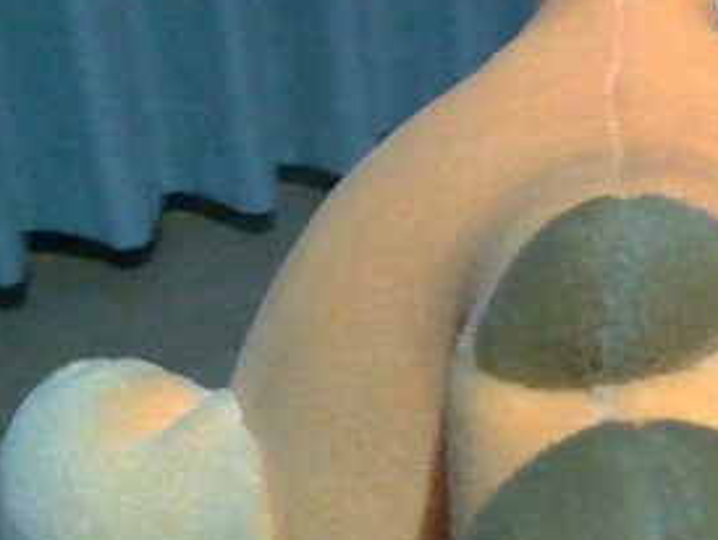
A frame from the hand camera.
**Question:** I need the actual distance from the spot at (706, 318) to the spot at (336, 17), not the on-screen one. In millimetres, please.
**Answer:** 951 millimetres or so.

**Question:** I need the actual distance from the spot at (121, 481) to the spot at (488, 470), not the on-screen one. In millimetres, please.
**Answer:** 83 millimetres or so.

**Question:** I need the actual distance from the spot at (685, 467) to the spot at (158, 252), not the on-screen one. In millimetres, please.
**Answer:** 1081 millimetres or so.

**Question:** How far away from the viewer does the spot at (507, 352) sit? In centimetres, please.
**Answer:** 7.4 centimetres or so.

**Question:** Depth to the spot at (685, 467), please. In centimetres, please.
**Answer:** Roughly 6.1 centimetres from the viewpoint.

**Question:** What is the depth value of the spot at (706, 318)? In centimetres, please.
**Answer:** That's 6.9 centimetres.

